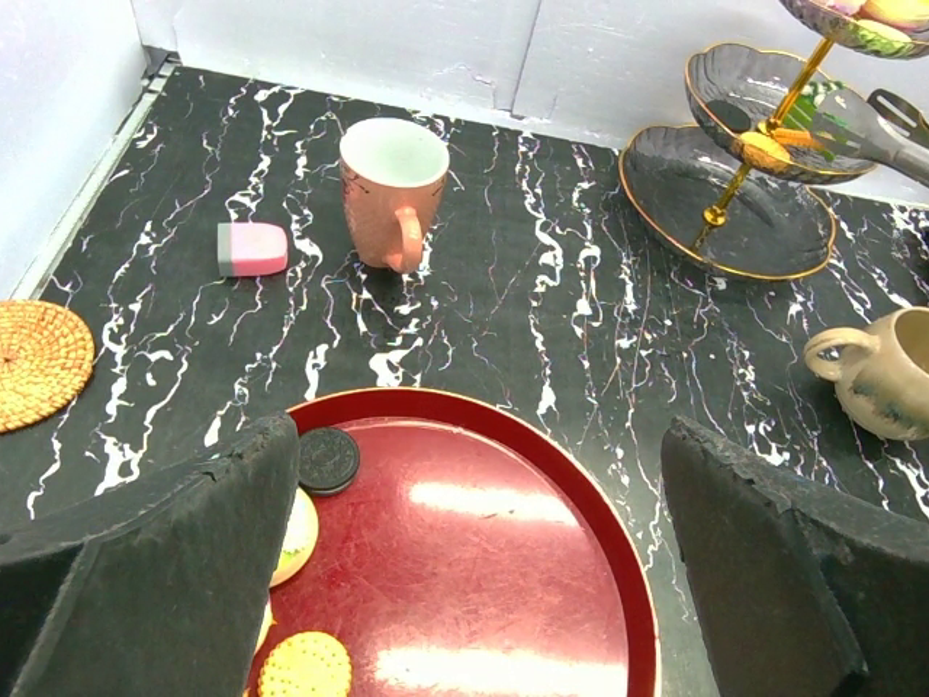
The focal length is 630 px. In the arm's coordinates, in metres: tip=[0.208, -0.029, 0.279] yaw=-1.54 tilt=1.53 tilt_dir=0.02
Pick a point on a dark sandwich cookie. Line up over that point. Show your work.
Dark sandwich cookie: at (328, 459)
Going straight down, the gripper lands at: (385, 663)
Offset right in the picture: about -0.049 m
Offset up in the picture: about 0.118 m
Picture right, in the arm's axes = (cos(yaw), sin(yaw)) = (cos(-1.54), sin(-1.54)) = (0.031, -1.000)
Picture up, in the arm's axes = (-sin(yaw), cos(yaw)) = (1.000, 0.031)
Move = offset right * picture right + offset up * picture up = -0.049 * (0.031, -1.000) + 0.118 * (1.000, 0.031) = (0.116, 0.053) m
Goal = tip + move = (0.208, -0.029) + (0.116, 0.053) = (0.324, 0.024) m
Distance to move = sqrt(0.116^2 + 0.053^2) = 0.128 m
Already lined up (within 0.02 m)? 0.128 >= 0.02, so no
